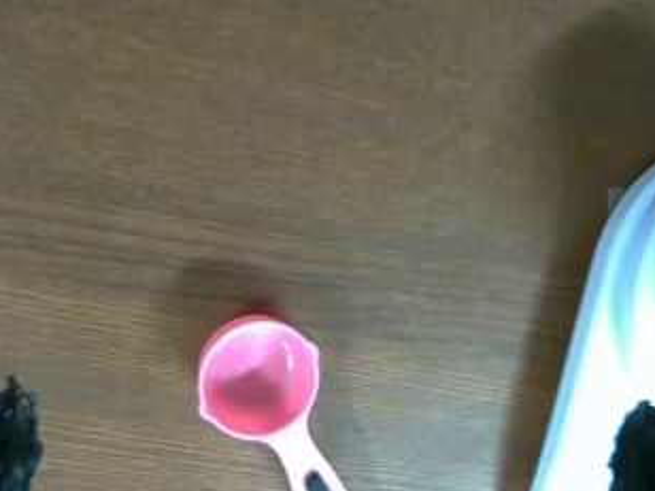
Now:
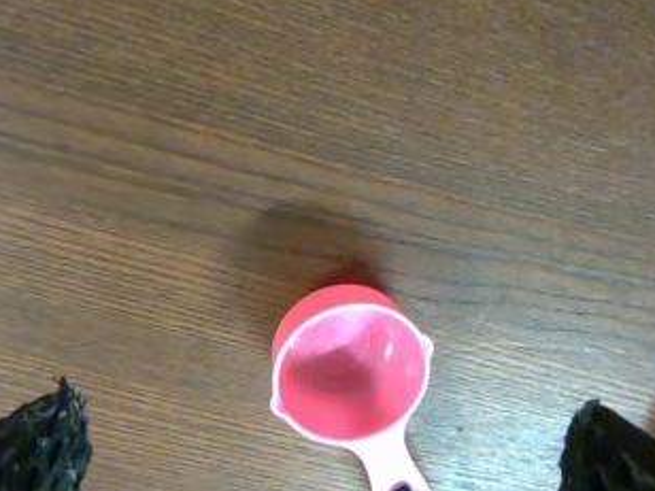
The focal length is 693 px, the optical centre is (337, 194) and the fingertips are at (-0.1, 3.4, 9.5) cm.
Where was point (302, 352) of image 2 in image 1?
[223, 375]
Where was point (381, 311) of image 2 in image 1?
[279, 329]
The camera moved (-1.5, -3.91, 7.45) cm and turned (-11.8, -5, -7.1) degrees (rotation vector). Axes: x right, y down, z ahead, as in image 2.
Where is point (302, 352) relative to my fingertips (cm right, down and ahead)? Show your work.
Same point in image 1: (223, 375)
Lens distortion: small
With the camera's turn undone = (223, 375) rotated by (11.8, 5, 7.1) degrees = (275, 216)
Disparity in y = 216 - 352 = -136 px
Pixels from centre = 216 - 194 = 22 px
Depth = (focal length * move down - pixels from centre * move ahead) / disparity = (693 * (-3.91) - 22 * 7.45) / (-136) = (-2709.63 - 163.9) / (-136) = -2873.53 / (-136) = 21.1 cm
Right of the camera = (x - centre x) * depth / focal length = (302 - 337) * 21.1 / 693 = -1.1 cm
Down from the camera = (y - centre y) * depth / focal length = (352 - 194) * 21.1 / 693 = 4.8 cm
From the fingertips = (right, down, depth) - fingertips = (-1.1, 4.8, 21.1) - (-0.1, 3.4, 9.5) = (-1.0, 1.4, 11.6) cm
Between the fingers? no
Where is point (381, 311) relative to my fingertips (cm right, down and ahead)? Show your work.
Same point in image 1: (279, 329)
Lens distortion: small
With the camera's turn undone = (279, 329) rotated by (11.8, 5, 7.1) degrees = (333, 180)
Disparity in y = 180 - 311 = -131 px
Pixels from centre = 180 - 194 = -14 px
Depth = (focal length * move down - pixels from centre * move ahead) / disparity = (693 * (-3.91) - (-14) * 7.45) / (-131) = (-2709.63 - (-104.3)) / (-131) = -2605.33 / (-131) = 19.9 cm
Right of the camera = (x - centre x) * depth / focal length = (381 - 337) * 19.9 / 693 = 1.3 cm
Down from the camera = (y - centre y) * depth / focal length = (311 - 194) * 19.9 / 693 = 3.4 cm
From the fingertips = (right, down, depth) - fingertips = (1.3, 3.4, 19.9) - (-0.1, 3.4, 9.5) = (1.4, 0.0, 10.4) cm
Between the fingers? no
